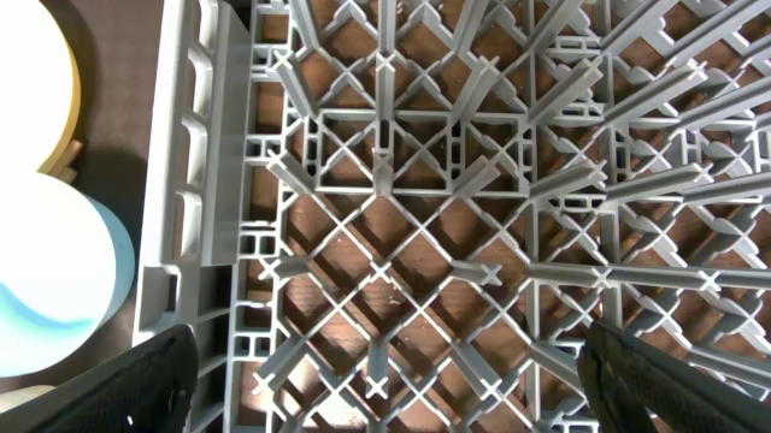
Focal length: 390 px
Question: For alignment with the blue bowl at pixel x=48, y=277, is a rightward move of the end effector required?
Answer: No.

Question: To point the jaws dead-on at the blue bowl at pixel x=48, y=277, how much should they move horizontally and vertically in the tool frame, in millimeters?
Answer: 236 mm left, 82 mm down.

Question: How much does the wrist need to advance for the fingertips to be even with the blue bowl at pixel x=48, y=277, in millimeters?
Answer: About 156 mm.

